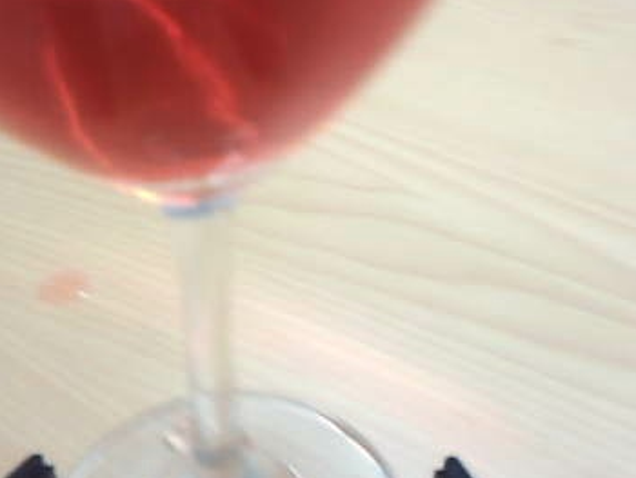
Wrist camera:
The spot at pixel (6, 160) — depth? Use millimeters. It's 279 mm away.
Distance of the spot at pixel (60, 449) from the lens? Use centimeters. About 18.9 cm from the camera.
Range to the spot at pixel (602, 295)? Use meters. The spot at pixel (602, 295) sits about 0.226 m away.
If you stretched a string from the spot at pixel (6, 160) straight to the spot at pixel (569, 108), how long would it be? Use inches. 7.9 in
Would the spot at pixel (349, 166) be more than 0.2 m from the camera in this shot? Yep
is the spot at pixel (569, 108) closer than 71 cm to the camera Yep
